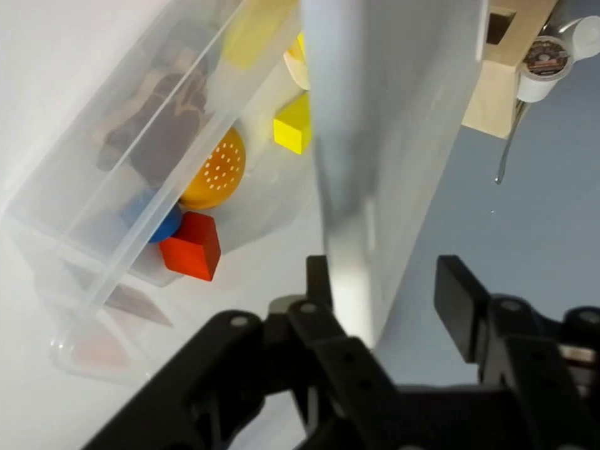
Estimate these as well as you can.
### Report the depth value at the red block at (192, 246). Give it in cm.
36.4 cm, roughly.

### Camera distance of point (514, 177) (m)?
The camera is 0.731 m from point (514, 177).

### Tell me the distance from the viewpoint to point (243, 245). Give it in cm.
The depth is 45.6 cm.

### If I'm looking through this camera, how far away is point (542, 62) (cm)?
Around 44.6 cm.

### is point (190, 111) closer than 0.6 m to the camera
yes

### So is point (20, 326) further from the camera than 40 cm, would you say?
no

